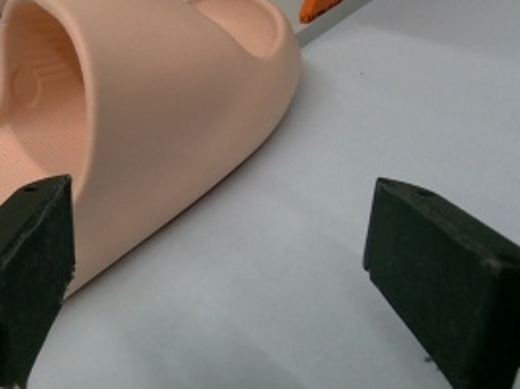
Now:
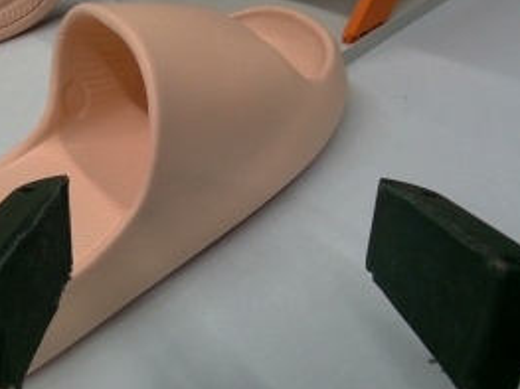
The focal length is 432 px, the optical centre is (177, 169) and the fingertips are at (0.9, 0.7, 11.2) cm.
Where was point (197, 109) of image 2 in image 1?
[137, 90]
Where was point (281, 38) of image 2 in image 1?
[233, 19]
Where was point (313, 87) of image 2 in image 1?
[263, 66]
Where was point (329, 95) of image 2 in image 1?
[280, 73]
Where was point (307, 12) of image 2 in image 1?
out of view
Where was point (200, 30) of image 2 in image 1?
[142, 11]
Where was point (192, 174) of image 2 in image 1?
[136, 156]
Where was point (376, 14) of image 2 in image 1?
out of view
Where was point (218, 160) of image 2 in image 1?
[163, 142]
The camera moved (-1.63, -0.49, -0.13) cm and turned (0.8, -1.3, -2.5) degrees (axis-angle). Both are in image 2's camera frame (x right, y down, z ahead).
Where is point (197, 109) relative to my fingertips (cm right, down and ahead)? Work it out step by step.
In image 1: (137, 90)
Lens distortion: small
Corrected for the turn = (137, 90) rotated by (-0.8, 1.3, 2.5) degrees = (150, 95)
Parallax in x = 150 - 197 = -47 px
Pixels from centre = 150 - 177 = -27 px
Depth = (focal length * move right - pixels from centre * move ahead) / parallax = (432 * (-1.63) - (-27) * (-0.13)) / (-47) = (-704.16 - 3.51) / (-47) = -707.67 / (-47) = 15.1 cm
Right of the camera = (x - centre x) * depth / focal length = (197 - 177) * 15.1 / 432 = 0.7 cm
Down from the camera = (y - centre y) * depth / focal length = (109 - 169) * 15.1 / 432 = -2.1 cm
Offset = (right, down, depth) - fingertips = (0.7, -2.1, 15.1) - (0.9, 0.7, 11.2) = (-0.2, -2.8, 3.9) cm
Would the fingertips close on that exact spot? no
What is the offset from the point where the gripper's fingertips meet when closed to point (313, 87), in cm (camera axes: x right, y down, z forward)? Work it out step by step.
In image 1: (263, 66)
Lens distortion: small
Corrected for the turn = (263, 66) rotated by (-0.8, 1.3, 2.5) degrees = (277, 76)
Parallax in x = 277 - 313 = -36 px
Pixels from centre = 277 - 177 = 100 px
Depth = (focal length * move right - pixels from centre * move ahead) / parallax = (432 * (-1.63) - 100 * (-0.13)) / (-36) = (-704.16 - (-13)) / (-36) = -691.16 / (-36) = 19.2 cm
Right of the camera = (x - centre x) * depth / focal length = (313 - 177) * 19.2 / 432 = 6.0 cm
Down from the camera = (y - centre y) * depth / focal length = (87 - 169) * 19.2 / 432 = -3.6 cm
Offset = (right, down, depth) - fingertips = (6.0, -3.6, 19.2) - (0.9, 0.7, 11.2) = (5.1, -4.3, 8.0) cm
Would the fingertips close on that exact spot? no
